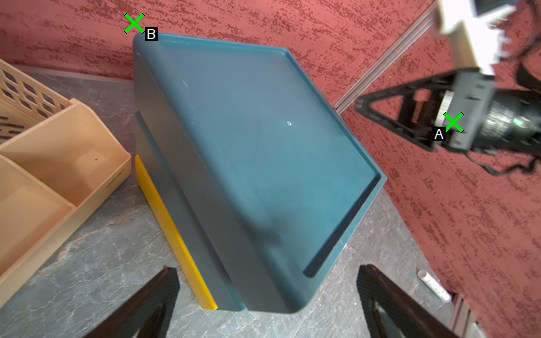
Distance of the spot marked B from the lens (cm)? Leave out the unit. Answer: 32.4
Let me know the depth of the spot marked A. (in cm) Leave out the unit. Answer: 16.4
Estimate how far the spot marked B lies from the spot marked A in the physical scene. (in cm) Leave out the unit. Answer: 46.5
